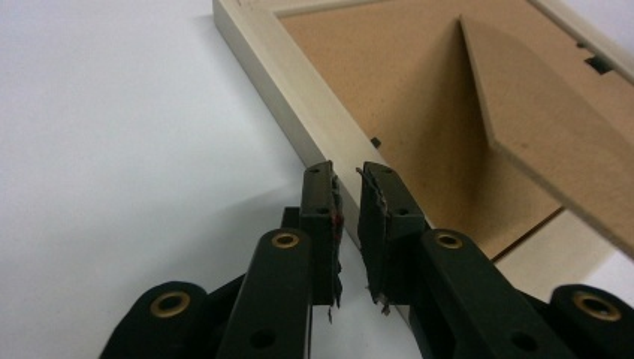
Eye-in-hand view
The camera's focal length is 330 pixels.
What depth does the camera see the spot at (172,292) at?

Estimated at 6.1 centimetres.

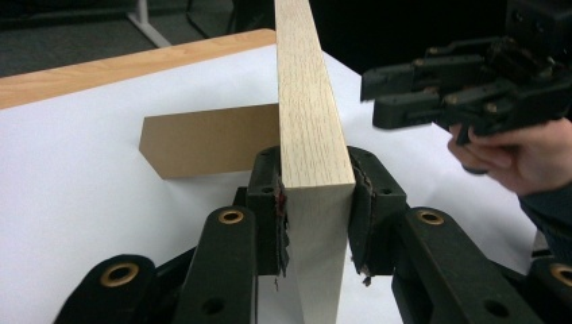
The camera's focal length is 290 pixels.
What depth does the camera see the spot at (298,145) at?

Estimated at 9.4 centimetres.

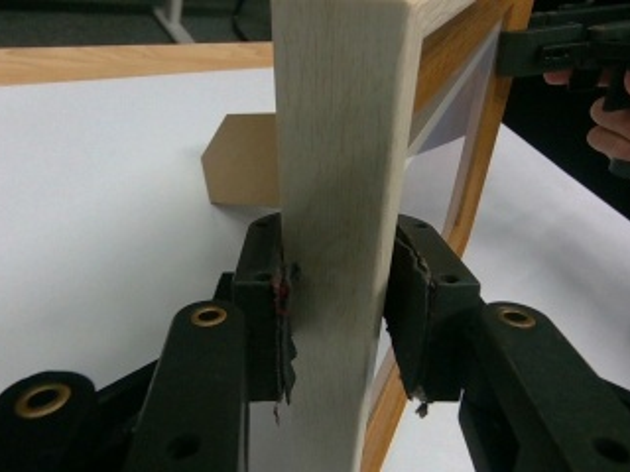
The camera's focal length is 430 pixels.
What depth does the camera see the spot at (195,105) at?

Estimated at 35.5 centimetres.

